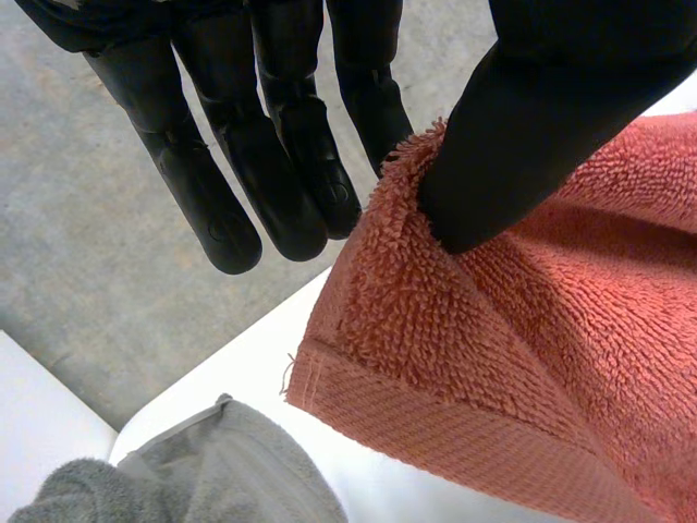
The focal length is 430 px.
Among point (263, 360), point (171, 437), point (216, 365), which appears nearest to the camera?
point (171, 437)

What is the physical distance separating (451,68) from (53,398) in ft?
2.586

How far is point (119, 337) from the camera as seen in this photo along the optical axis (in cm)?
65.1

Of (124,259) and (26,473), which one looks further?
(124,259)

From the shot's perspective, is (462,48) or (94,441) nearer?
(94,441)

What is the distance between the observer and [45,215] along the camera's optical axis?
1.928 feet

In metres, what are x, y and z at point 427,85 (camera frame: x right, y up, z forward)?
(0.129, 0.299, 0.709)

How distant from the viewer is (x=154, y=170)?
616 millimetres

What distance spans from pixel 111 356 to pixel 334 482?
0.494m

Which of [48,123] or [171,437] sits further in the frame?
[48,123]

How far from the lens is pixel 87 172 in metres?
0.592

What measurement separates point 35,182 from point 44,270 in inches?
4.86

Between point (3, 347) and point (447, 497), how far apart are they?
2.016 feet

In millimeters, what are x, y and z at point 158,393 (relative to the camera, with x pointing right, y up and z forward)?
(-309, -208, 687)

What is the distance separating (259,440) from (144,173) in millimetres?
432

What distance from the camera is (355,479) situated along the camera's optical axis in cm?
30.3

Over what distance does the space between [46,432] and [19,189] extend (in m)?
0.322

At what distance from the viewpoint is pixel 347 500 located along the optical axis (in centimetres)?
29.2

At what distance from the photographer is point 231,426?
422mm

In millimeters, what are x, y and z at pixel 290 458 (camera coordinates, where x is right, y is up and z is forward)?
(-47, -154, 341)

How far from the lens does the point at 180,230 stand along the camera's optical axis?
2.114 feet

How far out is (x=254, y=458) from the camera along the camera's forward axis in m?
0.351

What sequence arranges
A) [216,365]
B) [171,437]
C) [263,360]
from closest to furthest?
[171,437] → [263,360] → [216,365]
